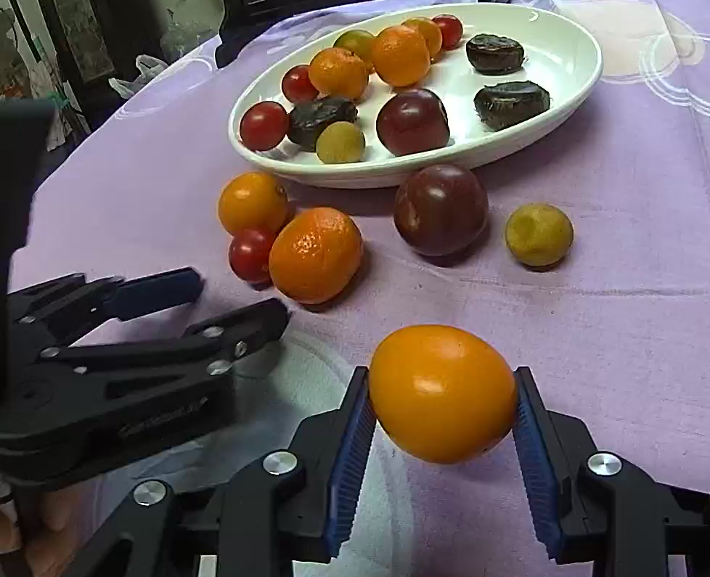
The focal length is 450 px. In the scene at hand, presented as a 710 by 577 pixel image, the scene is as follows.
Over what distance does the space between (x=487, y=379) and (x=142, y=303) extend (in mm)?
177

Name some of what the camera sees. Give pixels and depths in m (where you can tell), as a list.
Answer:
- white oval plate [576, 74]
- small orange fruit [442, 393]: 0.097 m

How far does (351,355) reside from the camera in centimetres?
18.1

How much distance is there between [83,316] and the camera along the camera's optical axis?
0.587 ft

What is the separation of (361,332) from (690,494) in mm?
141

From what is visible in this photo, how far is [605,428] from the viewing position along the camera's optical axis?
5.07 inches

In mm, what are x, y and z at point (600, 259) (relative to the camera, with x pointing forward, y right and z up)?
(170, 104, 12)

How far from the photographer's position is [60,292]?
0.18 meters

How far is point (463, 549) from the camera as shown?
12.1 centimetres

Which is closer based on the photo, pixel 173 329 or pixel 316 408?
pixel 316 408

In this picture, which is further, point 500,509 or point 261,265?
point 261,265

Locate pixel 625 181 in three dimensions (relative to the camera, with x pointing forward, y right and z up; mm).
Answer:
(190, 134, 54)

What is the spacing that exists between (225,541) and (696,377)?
0.15 m

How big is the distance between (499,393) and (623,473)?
0.04m

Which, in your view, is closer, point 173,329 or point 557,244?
point 557,244

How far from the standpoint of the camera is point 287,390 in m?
0.18

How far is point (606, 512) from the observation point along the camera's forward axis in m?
0.06

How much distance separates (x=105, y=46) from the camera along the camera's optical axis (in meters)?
1.28
